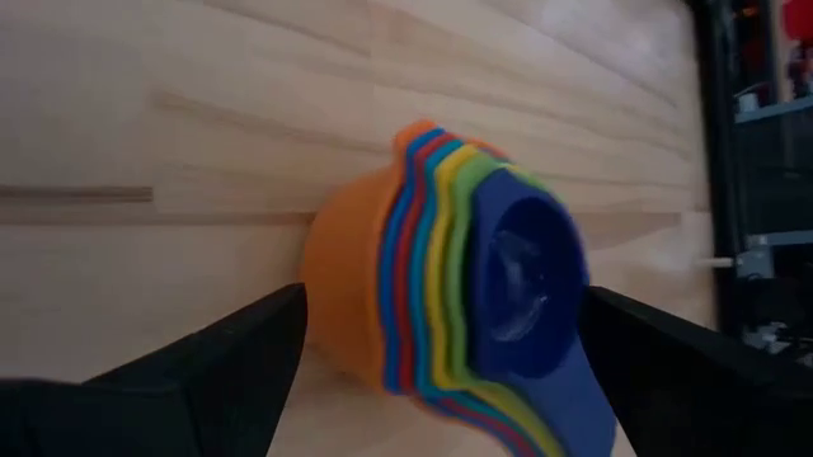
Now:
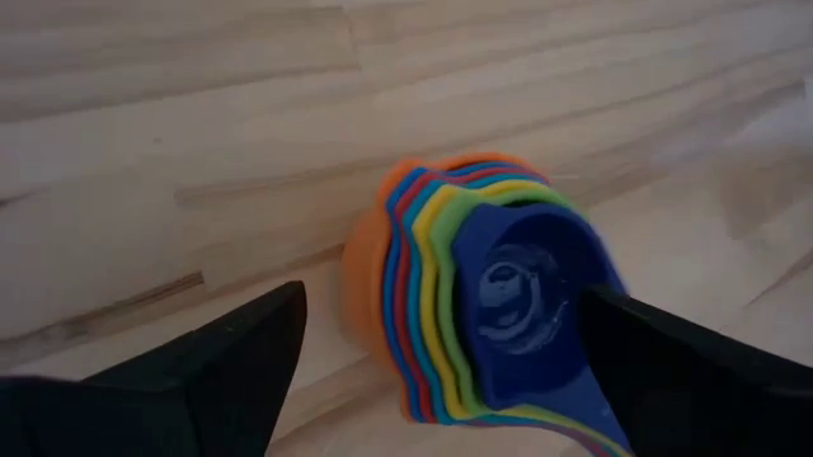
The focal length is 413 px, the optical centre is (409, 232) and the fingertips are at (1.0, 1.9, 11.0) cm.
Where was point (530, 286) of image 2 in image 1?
[510, 274]
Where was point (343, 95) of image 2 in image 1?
[348, 72]
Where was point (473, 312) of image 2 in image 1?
[482, 269]
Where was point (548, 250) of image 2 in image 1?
[534, 244]
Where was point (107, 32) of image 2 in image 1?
out of view
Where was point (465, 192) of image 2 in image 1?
[486, 156]
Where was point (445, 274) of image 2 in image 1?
[461, 223]
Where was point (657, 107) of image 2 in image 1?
[591, 193]
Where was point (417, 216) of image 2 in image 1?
[441, 162]
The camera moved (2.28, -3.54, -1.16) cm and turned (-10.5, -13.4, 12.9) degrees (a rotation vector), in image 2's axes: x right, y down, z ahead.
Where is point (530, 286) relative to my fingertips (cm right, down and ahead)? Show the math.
In image 1: (510, 274)
Lens distortion: small
Without the rotation = (510, 274) rotated by (10.5, 13.4, -12.9) degrees = (620, 161)
Shift in y = 161 - 286 = -125 px
Pixels from centre = 161 - 232 = -71 px
Depth = (focal length · move down - pixels from centre · move ahead) / shift = (413 · (-3.54) - (-71) · (-1.16)) / (-125) = (-1462.02 - 82.36) / (-125) = -1544.38 / (-125) = 12.4 cm
Right of the camera = (x - centre x) · depth / focal length = (530 - 409) · 12.4 / 413 = 3.6 cm
Down from the camera = (y - centre y) · depth / focal length = (286 - 232) · 12.4 / 413 = 1.6 cm
Offset = (right, down, depth) - fingertips = (3.6, 1.6, 12.4) - (1.0, 1.9, 11.0) = (2.6, -0.3, 1.4) cm
Is that point where the fingertips would close? maybe
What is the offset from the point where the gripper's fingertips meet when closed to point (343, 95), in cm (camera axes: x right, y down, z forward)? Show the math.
In image 1: (348, 72)
Lens distortion: small
Without the rotation = (348, 72) rotated by (10.5, 13.4, -12.9) degrees = (398, -10)
Shift in y = -10 - 95 = -105 px
Pixels from centre = -10 - 232 = -242 px
Depth = (focal length · move down - pixels from centre · move ahead) / shift = (413 · (-3.54) - (-242) · (-1.16)) / (-105) = (-1462.02 - 280.72) / (-105) = -1742.74 / (-105) = 16.6 cm
Right of the camera = (x - centre x) · depth / focal length = (343 - 409) · 16.6 / 413 = -2.7 cm
Down from the camera = (y - centre y) · depth / focal length = (95 - 232) · 16.6 / 413 = -5.5 cm
Offset = (right, down, depth) - fingertips = (-2.7, -5.5, 16.6) - (1.0, 1.9, 11.0) = (-3.7, -7.4, 5.6) cm
Is that point where the fingertips would close? no
